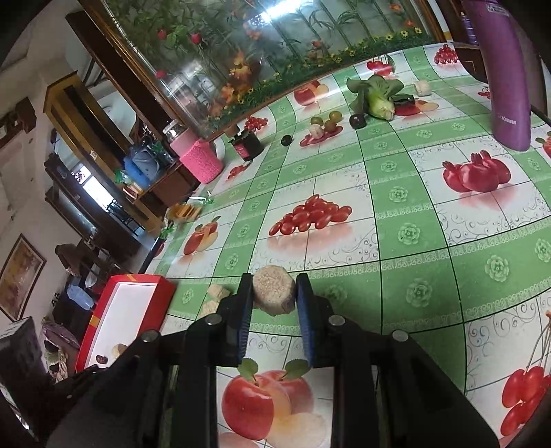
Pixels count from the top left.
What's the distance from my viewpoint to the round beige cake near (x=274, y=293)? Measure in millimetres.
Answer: 105
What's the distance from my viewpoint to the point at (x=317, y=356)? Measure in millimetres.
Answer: 65
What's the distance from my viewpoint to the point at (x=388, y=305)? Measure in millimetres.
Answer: 123
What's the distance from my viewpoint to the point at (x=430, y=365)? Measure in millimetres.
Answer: 46
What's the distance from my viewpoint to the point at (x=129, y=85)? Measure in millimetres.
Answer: 1089
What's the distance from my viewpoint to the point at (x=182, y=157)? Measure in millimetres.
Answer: 472
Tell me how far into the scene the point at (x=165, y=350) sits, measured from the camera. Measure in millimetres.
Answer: 65
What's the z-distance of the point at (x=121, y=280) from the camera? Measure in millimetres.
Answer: 373
